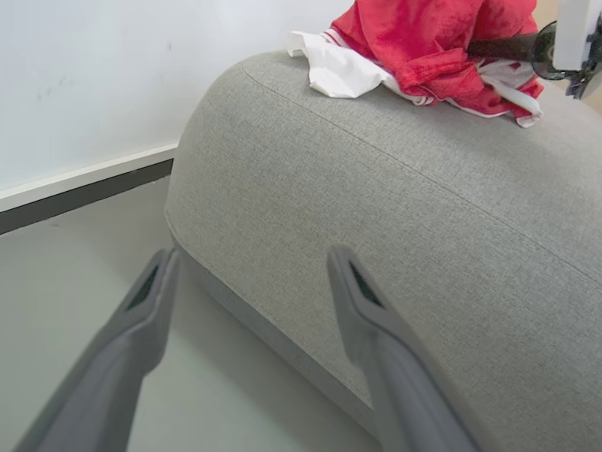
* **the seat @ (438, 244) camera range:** 30.5 cm.
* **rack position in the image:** No rack in this image.
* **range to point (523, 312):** 29.1 cm.
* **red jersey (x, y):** (431, 19)
